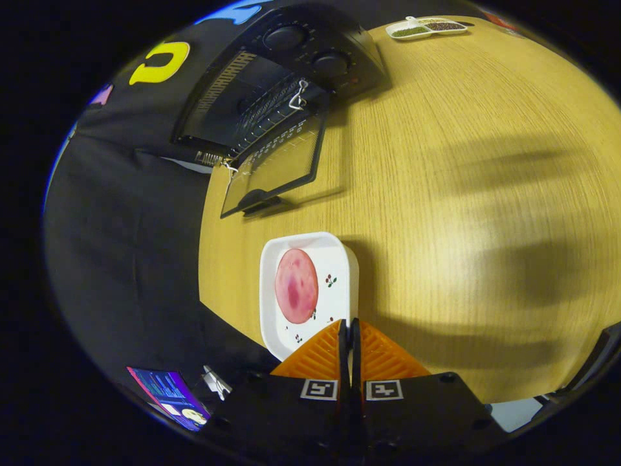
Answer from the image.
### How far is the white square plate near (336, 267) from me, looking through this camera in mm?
176

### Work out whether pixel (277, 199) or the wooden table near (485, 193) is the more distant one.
pixel (277, 199)

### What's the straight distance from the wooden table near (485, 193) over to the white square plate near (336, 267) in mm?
138

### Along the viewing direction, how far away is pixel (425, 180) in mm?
148

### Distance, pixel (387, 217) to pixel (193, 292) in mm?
1013

